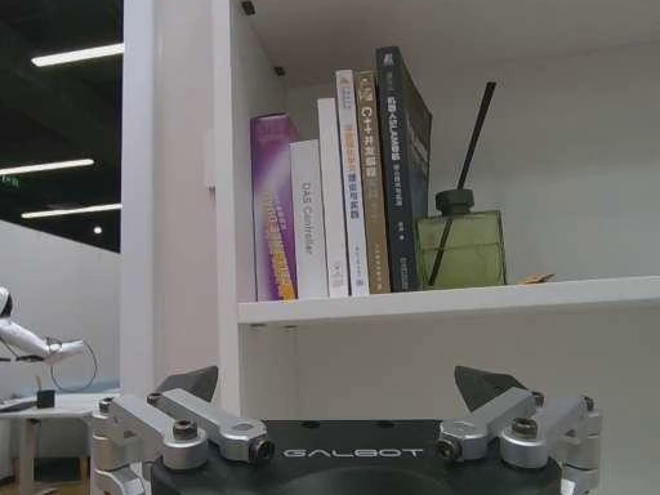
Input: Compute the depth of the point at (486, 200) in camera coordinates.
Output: 26.5 in
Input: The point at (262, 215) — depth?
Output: 20.6 in
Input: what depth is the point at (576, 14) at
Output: 23.8 in
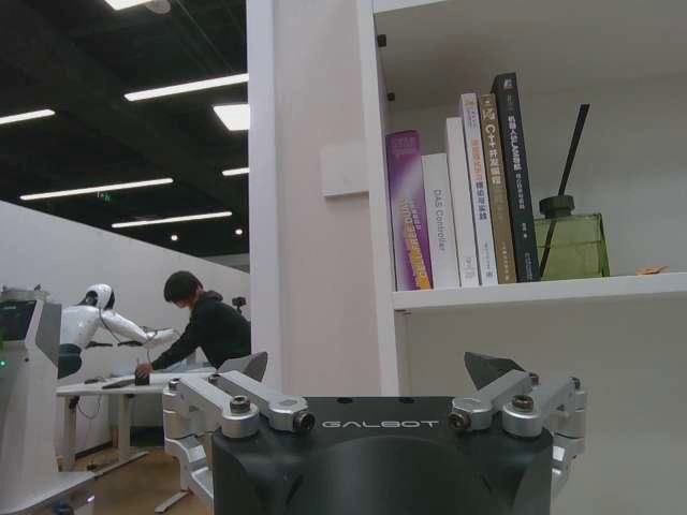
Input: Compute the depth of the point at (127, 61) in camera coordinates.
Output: 173.0 in
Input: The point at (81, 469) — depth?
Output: 127.3 in
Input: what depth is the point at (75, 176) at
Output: 244.6 in
